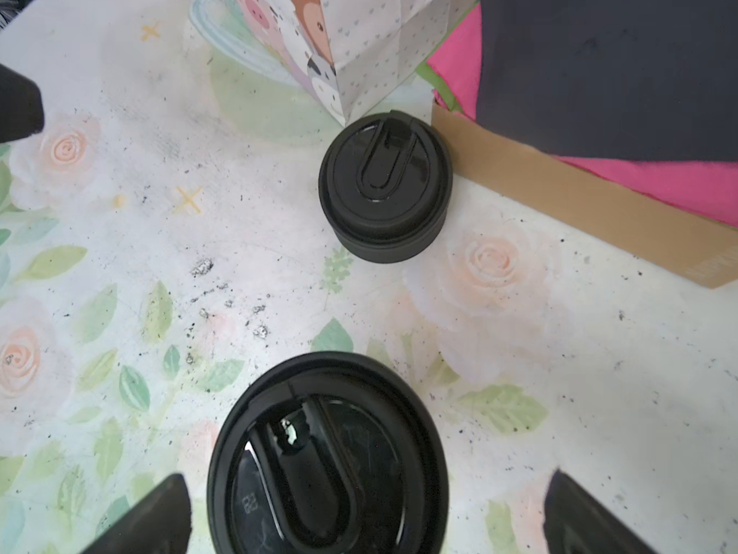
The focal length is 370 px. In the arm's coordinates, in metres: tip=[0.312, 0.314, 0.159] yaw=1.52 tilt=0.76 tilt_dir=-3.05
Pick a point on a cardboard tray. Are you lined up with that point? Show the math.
Cardboard tray: pixel (617, 209)
Where the gripper would land, going straight down: (384, 462)
Offset right in the picture ≈ 0.133 m
Offset up in the picture ≈ 0.122 m
Picture right, in the arm's axes = (cos(yaw), sin(yaw)) = (cos(1.52), sin(1.52)) = (0.051, 0.999)
Picture up, in the arm's axes = (-sin(yaw), cos(yaw)) = (-0.999, 0.051)
Move = offset right × picture right + offset up × picture up = 0.133 × (0.051, 0.999) + 0.122 × (-0.999, 0.051) = (-0.115, 0.139) m
Goal = tip + move = (0.312, 0.314) + (-0.115, 0.139) = (0.197, 0.453) m
Length of the move = √((-0.115)² + 0.139²) = 0.180 m
Lined up (within 0.02 m)? 0.180 ≥ 0.02, so no
